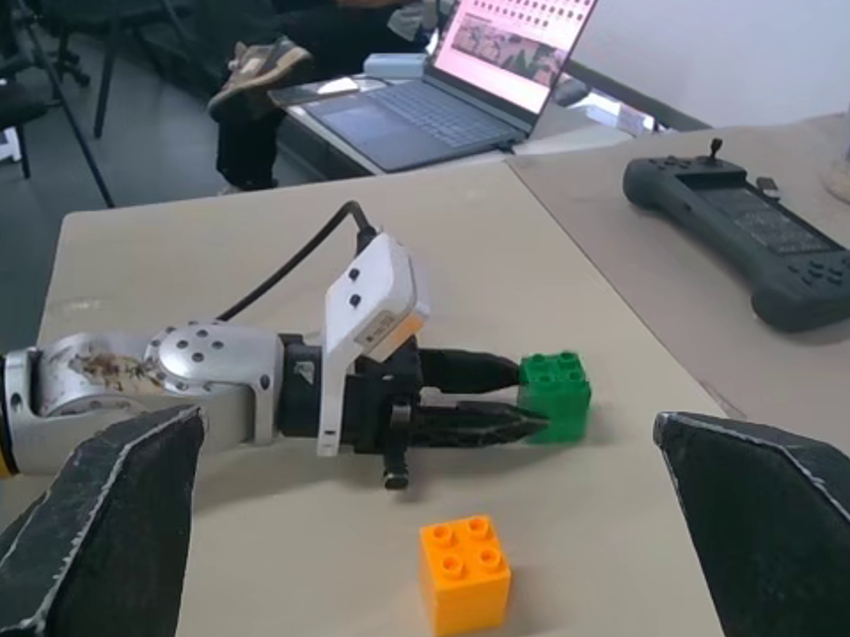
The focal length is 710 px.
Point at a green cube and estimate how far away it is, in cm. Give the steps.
Location: (554, 389)
Edges: (554, 355), (554, 442)
Size in pixels = 442 - 355 = 87 px
Physical size ~ 4.6 cm
Distance from the camera = focal length * physical size / size in pixels = 710 * 4.6 / 87 = 37.5 cm
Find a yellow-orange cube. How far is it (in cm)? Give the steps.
Location: (467, 575)
Edges: (454, 522), (476, 628)
Size in pixels = sqrt((476 - 454)**2 + (628 - 522)**2) = 108 px
Physical size ~ 4.4 cm
Distance from the camera = focal length * physical size / size in pixels = 710 * 4.4 / 108 = 28.9 cm
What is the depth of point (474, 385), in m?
0.376
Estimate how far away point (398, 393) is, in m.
0.328
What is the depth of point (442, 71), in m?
1.194
